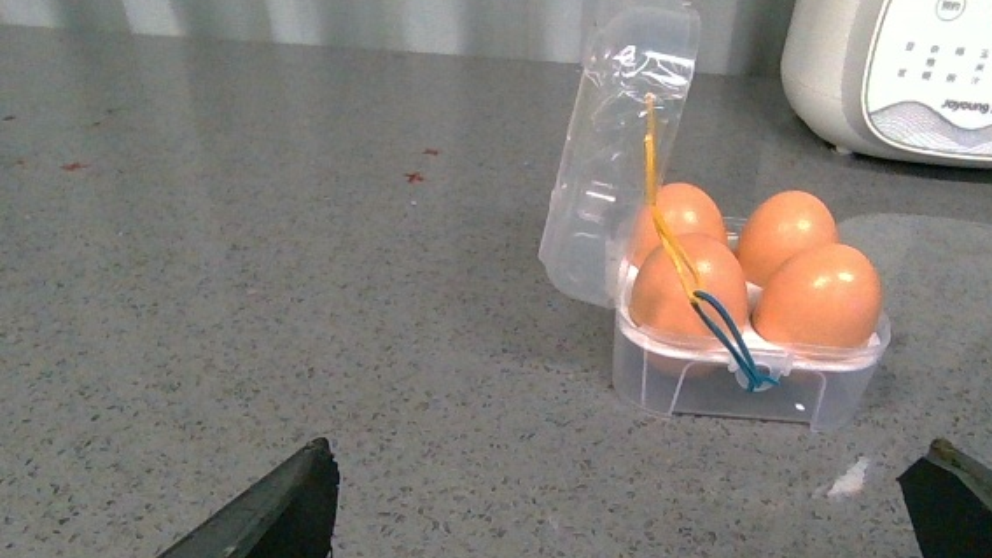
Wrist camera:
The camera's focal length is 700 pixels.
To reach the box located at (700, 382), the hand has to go right.
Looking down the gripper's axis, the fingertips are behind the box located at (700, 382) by 12.5 cm.
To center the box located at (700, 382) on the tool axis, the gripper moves 4.1 cm right and 7.4 cm down.
